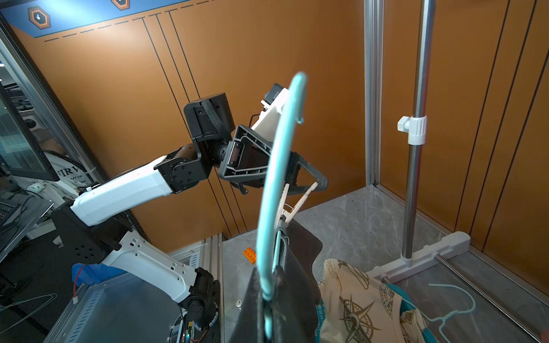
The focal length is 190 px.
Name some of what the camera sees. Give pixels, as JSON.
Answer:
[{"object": "hanger", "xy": [277, 184]}]

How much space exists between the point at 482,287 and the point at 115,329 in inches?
39.81

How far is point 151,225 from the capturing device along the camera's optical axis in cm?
75.4

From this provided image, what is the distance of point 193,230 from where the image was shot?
80.6 cm

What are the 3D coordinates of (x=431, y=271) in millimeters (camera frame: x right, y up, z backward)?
(437, -261, -516)

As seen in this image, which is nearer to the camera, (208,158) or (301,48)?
(208,158)

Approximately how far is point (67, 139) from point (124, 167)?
15.4 centimetres

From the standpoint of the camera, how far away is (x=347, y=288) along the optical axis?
421 millimetres

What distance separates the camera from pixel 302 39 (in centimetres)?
62.3

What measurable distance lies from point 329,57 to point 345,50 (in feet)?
0.20

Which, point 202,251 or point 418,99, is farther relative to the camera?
point 202,251

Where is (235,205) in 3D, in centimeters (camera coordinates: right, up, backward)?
(-14.0, -14.7, -80.5)

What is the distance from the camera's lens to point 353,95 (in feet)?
2.41

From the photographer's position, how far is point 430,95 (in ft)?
1.81

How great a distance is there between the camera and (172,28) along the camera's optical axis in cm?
53.9

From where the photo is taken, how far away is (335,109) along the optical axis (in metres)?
0.74

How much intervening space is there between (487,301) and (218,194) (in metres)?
0.79

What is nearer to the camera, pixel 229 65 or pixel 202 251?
pixel 229 65
